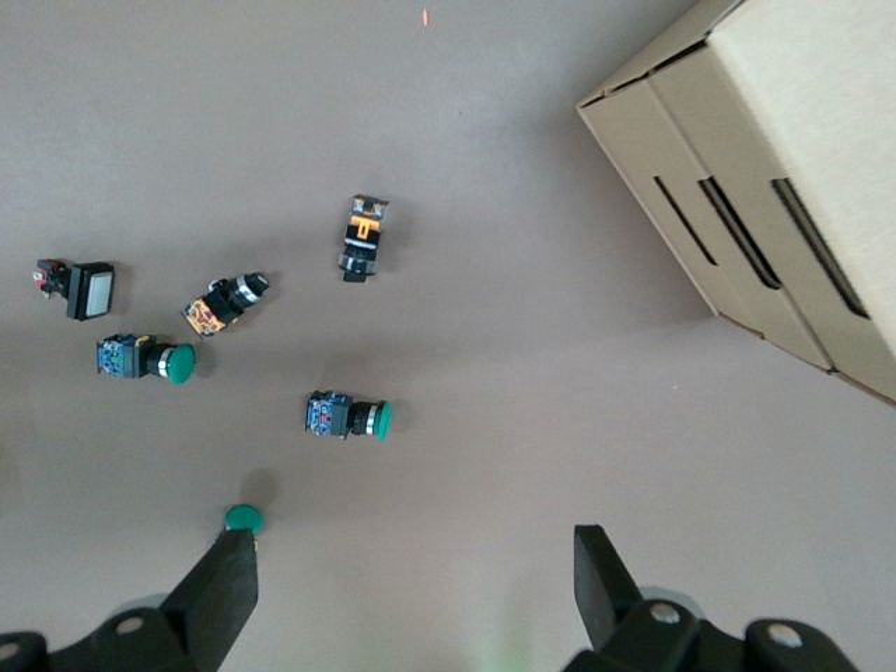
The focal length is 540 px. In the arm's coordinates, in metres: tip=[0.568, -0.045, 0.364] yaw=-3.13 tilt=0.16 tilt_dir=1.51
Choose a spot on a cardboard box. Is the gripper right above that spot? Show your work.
Cardboard box: pixel (784, 182)
Going straight down, the gripper lands at: (439, 295)
Offset right in the picture ≈ 0.171 m
Offset up in the picture ≈ 0.101 m
Picture right, in the arm's axes = (cos(yaw), sin(yaw)) = (cos(-3.13), sin(-3.13)) = (-1.000, -0.012)
Picture up, in the arm's axes = (-sin(yaw), cos(yaw)) = (0.012, -1.000)
Move = offset right × picture right + offset up × picture up = 0.171 × (-1.000, -0.012) + 0.101 × (0.012, -1.000) = (-0.170, -0.103) m
Goal = tip + move = (0.568, -0.045) + (-0.170, -0.103) = (0.398, -0.148) m
Length of the move = √((-0.170)² + (-0.103)²) = 0.199 m
Lined up (within 0.02 m)? 0.199 ≥ 0.02, so no
